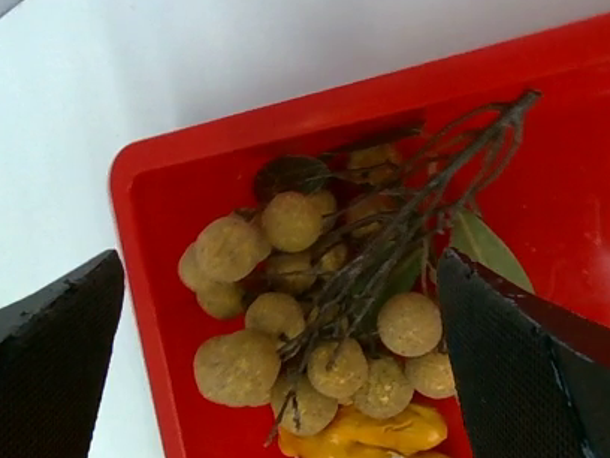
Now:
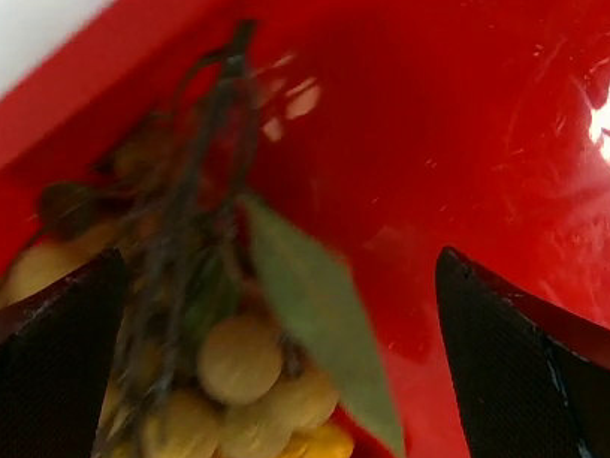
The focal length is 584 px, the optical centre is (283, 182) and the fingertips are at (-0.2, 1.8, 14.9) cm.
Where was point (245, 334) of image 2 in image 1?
[425, 307]
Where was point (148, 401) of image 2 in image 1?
[325, 333]
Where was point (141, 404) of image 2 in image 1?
[318, 334]
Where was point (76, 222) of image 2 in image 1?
[312, 188]
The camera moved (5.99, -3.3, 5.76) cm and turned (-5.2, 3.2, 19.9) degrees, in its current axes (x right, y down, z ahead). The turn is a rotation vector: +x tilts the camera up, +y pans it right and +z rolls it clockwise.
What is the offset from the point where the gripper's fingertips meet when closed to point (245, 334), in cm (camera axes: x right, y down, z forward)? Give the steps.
In image 1: (425, 307)
Lens distortion: small
Without the rotation = (425, 307) rotated by (5.2, -3.2, -19.9) degrees = (414, 204)
Shift in x = 414 - 245 = 169 px
Pixels from centre = 414 - 283 = 131 px
Depth = (focal length · move right - pixels from centre · move ahead) / shift = (584 · 5.99 - 131 · 5.76) / 169 = (3498.16 - 754.56) / 169 = 2743.6 / 169 = 16.2 cm
Right of the camera = (x - centre x) · depth / focal length = (245 - 283) · 16.2 / 584 = -1.1 cm
Down from the camera = (y - centre y) · depth / focal length = (334 - 182) · 16.2 / 584 = 4.2 cm
Offset = (right, down, depth) - fingertips = (-1.1, 4.2, 16.2) - (-0.2, 1.8, 14.9) = (-0.9, 2.4, 1.3) cm
Would closing now pinch that exact spot? no
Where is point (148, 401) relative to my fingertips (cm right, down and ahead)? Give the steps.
In image 1: (325, 333)
Lens distortion: small
Without the rotation = (325, 333) rotated by (5.2, -3.2, -19.9) degrees = (331, 261)
Shift in x = 331 - 148 = 183 px
Pixels from centre = 331 - 283 = 48 px
Depth = (focal length · move right - pixels from centre · move ahead) / shift = (584 · 5.99 - 48 · 5.76) / 183 = (3498.16 - 276.48) / 183 = 3221.68 / 183 = 17.6 cm
Right of the camera = (x - centre x) · depth / focal length = (148 - 283) · 17.6 / 584 = -4.1 cm
Down from the camera = (y - centre y) · depth / focal length = (401 - 182) · 17.6 / 584 = 6.6 cm
Offset = (right, down, depth) - fingertips = (-4.1, 6.6, 17.6) - (-0.2, 1.8, 14.9) = (-3.9, 4.8, 2.7) cm
Would closing now pinch that exact spot? no
